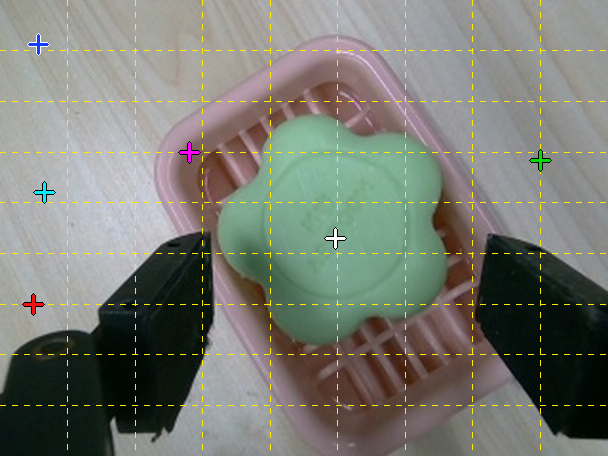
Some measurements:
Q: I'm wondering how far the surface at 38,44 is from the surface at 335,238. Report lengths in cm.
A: 16.2
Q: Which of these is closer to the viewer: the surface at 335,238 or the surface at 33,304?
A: surface at 335,238
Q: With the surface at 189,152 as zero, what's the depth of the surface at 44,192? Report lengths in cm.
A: 3.6
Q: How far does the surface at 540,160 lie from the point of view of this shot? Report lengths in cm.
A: 15.7
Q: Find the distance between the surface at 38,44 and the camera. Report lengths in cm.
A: 17.6
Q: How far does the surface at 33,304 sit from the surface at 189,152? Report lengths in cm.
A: 9.8
